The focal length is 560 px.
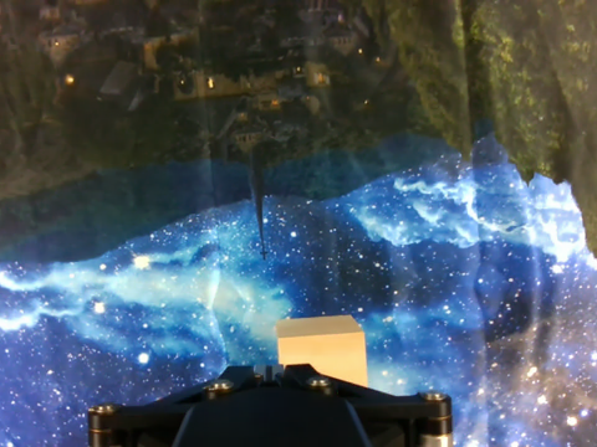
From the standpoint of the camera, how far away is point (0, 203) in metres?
0.420

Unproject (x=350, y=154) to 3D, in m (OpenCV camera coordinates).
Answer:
(0.040, -0.053, 0.437)

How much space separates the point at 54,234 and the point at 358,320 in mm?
244

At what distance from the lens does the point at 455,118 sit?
0.441 meters

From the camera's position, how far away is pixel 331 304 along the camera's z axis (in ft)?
1.434

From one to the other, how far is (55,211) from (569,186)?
397mm

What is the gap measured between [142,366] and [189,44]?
251 mm

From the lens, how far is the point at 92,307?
42.6 cm

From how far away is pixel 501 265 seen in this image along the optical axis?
0.445m

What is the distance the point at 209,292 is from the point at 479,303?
21.0 centimetres

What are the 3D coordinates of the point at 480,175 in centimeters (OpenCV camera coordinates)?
(14.1, -3.7, 44.3)

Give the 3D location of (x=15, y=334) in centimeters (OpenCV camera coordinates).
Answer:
(-21.7, 8.5, 42.3)

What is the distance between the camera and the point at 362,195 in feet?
1.437

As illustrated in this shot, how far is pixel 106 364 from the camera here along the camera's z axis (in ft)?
1.403

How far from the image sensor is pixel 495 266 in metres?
0.445

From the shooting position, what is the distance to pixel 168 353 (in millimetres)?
430

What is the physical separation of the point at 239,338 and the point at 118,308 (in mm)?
96

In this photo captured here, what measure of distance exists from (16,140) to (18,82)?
0.044 metres
